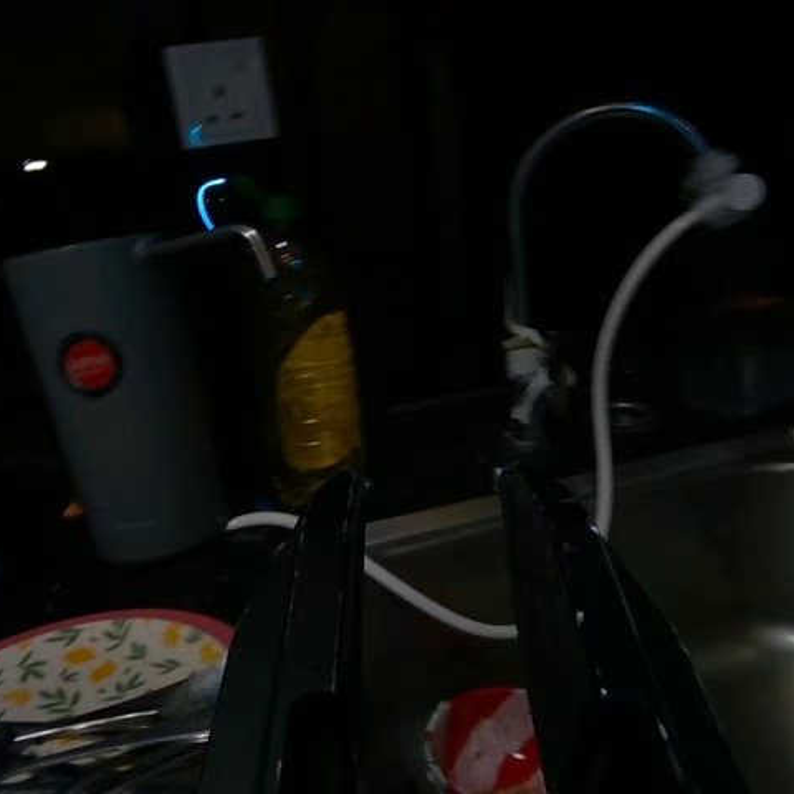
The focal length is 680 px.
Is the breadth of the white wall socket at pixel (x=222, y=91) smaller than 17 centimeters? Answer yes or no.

Yes.

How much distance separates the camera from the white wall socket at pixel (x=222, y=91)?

Roughly 55.3 centimeters.

